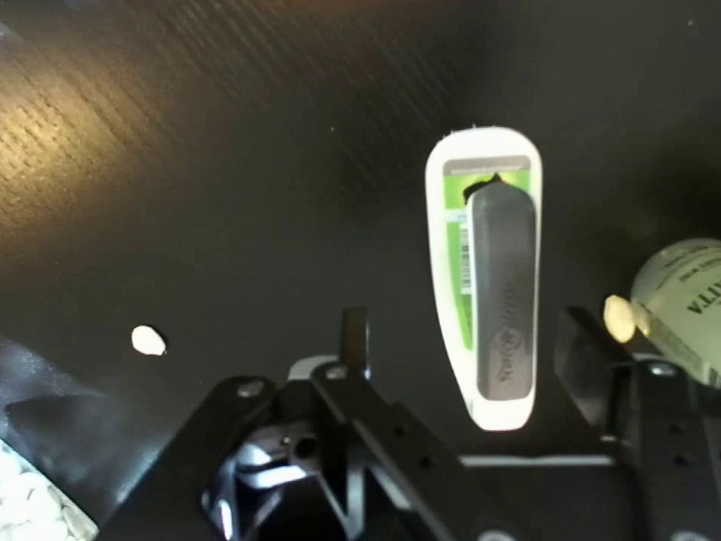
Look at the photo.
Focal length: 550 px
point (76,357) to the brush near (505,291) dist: 7.7 inches.
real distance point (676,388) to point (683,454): 1.2 inches.
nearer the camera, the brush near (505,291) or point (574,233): The brush near (505,291).
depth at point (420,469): 3.3 inches.
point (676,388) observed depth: 4.5 inches.
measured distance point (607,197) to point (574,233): 0.7 inches.
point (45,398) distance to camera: 10.2 inches.
